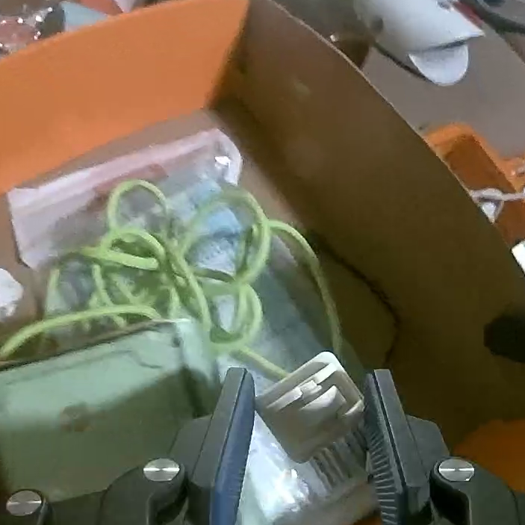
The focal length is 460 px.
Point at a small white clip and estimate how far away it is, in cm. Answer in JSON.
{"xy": [317, 404], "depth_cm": 12.8}
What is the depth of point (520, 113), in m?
0.753
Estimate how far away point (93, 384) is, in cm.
12.6
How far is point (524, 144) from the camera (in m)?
0.776
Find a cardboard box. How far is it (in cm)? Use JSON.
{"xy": [333, 161], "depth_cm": 27.4}
